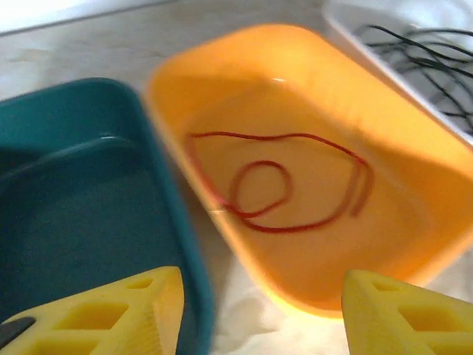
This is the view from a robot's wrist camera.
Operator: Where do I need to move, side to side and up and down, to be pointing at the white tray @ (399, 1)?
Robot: 15.5 cm right and 7.0 cm up should do it.
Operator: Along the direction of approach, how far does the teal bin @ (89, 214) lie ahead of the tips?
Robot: About 14.9 cm, forward only.
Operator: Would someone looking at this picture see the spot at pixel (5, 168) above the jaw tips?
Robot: Yes.
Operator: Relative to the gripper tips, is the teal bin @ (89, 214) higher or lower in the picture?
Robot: The teal bin @ (89, 214) is higher in the picture.
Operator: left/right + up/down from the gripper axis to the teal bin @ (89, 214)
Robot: In the gripper frame, pointing the fingers straight at the teal bin @ (89, 214) calls for a shift of 13.6 cm left and 8.1 cm down.
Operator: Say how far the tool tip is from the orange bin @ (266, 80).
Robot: roughly 27.6 cm
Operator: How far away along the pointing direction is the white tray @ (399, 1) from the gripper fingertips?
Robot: Estimated 35.2 cm.
